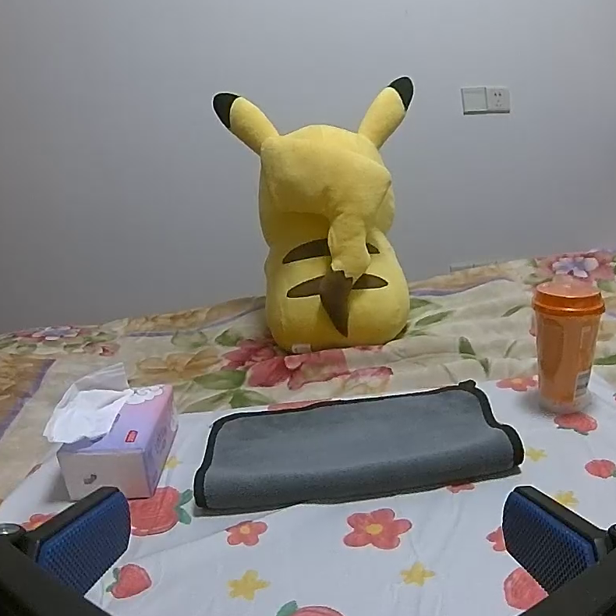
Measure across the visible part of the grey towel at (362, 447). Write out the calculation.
Actual size ~ 30.0 cm
Edge pixels: (197, 470), (513, 427)
Size in the image = sqrt((513 - 197)**2 + (470 - 427)**2) = 319 px
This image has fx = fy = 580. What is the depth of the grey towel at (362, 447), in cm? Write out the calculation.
Distance = focal length * actual size / size in the image = 580 * 30.0 / 319 = 54.5 cm
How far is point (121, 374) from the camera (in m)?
0.620
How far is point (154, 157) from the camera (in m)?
1.749
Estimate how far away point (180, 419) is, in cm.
69.7
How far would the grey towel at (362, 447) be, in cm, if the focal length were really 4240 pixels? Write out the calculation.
Distance = focal length * actual size / size in the image = 4240 * 30.0 / 319 = 398.7 cm
